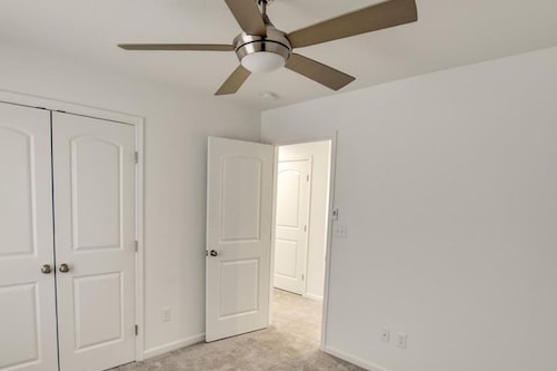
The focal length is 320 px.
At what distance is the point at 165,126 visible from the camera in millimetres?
2660

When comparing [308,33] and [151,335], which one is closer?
[308,33]

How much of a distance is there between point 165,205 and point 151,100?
88 centimetres

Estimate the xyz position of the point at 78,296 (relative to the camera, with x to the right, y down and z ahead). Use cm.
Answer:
(-149, 83, 219)

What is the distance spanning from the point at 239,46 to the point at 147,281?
208 centimetres

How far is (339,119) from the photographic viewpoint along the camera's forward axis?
9.38 feet

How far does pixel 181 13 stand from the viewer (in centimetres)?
159

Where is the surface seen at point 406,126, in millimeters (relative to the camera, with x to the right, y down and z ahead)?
(955, -437, 2519)

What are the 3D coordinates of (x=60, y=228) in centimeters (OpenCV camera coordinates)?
(-154, 31, 209)

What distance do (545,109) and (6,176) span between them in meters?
3.33

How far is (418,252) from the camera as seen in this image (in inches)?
95.4

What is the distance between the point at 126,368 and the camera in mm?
2378

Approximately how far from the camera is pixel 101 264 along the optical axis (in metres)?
2.30

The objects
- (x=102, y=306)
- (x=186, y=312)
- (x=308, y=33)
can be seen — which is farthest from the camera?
(x=186, y=312)

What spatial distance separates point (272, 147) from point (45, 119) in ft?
6.53

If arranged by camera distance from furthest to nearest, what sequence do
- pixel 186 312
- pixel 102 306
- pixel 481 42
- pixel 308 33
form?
pixel 186 312 → pixel 102 306 → pixel 481 42 → pixel 308 33

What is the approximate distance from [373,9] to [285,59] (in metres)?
0.41

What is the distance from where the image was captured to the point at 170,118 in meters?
2.70

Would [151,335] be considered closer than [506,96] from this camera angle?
No

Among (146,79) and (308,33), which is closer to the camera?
(308,33)

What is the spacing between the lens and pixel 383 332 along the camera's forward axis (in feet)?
8.42

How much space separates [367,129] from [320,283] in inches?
98.1

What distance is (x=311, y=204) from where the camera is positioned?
4540 millimetres
